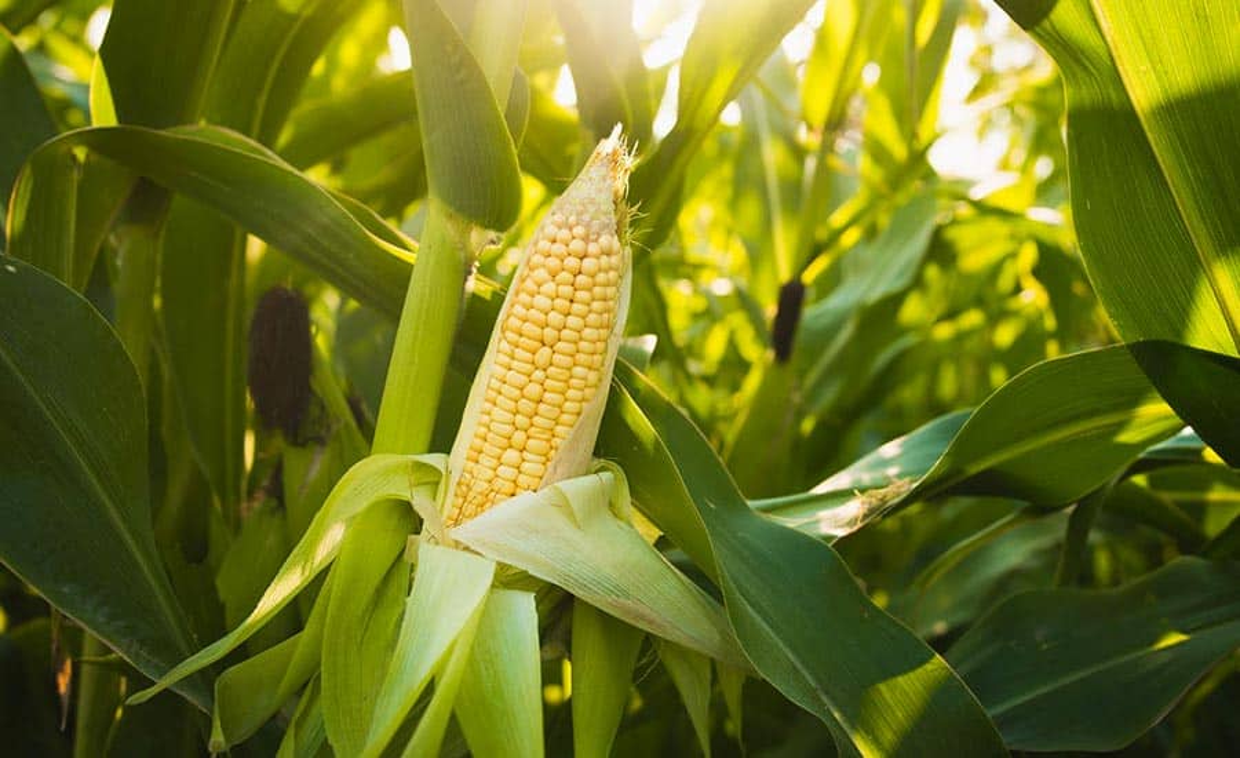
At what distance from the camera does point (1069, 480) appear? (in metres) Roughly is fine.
0.95 metres

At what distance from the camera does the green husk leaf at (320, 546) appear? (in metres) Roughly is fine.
0.75 metres

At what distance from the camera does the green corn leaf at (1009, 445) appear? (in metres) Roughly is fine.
0.90 metres

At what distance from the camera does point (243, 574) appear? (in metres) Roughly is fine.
0.93 metres

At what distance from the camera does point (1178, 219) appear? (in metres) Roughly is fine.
0.83 metres

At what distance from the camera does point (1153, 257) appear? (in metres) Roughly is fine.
0.84 metres

